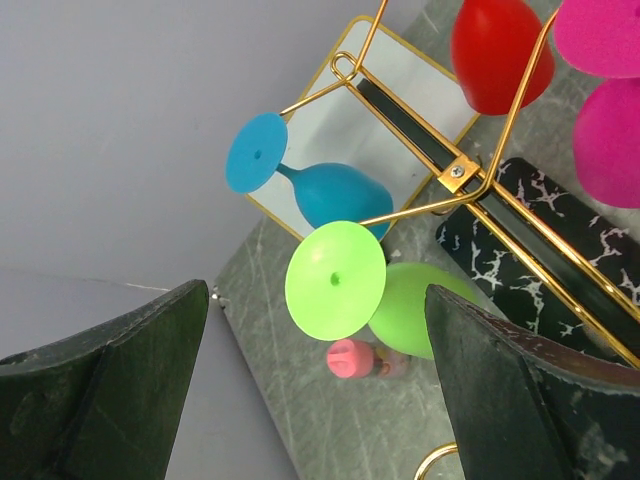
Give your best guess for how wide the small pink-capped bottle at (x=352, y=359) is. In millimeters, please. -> 34mm
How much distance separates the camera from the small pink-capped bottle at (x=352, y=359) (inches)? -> The small pink-capped bottle at (x=352, y=359) sits about 16.2in away.
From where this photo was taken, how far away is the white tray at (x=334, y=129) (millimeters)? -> Approximately 541mm.
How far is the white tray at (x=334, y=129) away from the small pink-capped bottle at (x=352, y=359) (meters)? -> ~0.308m
